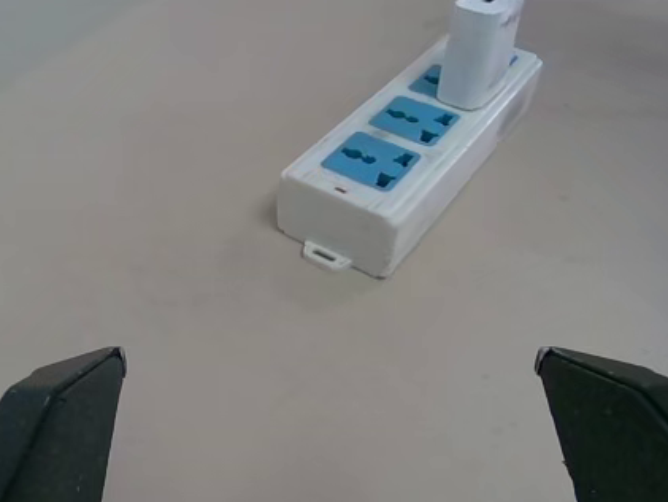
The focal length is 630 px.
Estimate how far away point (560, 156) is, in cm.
32.8
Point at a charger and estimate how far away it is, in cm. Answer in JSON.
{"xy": [486, 15], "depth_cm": 26.3}
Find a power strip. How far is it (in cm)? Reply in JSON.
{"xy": [362, 194], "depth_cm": 24.9}
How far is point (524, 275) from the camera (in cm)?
26.7
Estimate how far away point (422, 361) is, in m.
0.238
